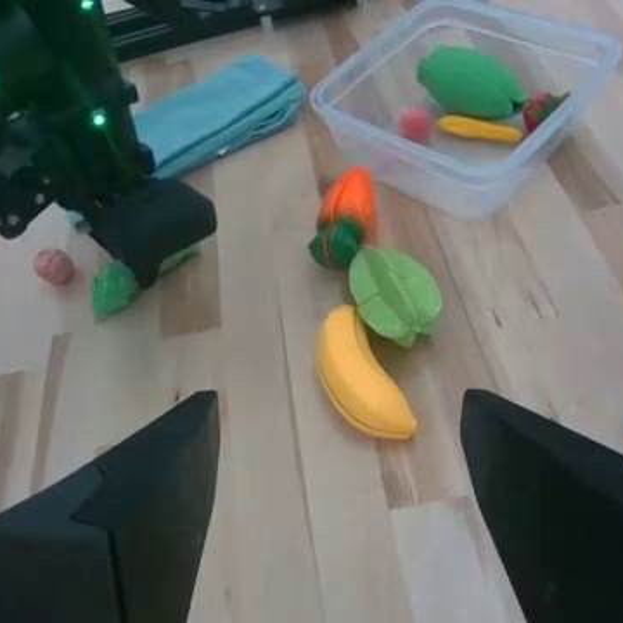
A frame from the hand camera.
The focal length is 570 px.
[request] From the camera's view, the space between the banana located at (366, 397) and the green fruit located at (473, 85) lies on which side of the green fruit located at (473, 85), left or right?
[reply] Left.
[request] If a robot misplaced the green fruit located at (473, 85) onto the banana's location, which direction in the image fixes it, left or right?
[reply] Right.
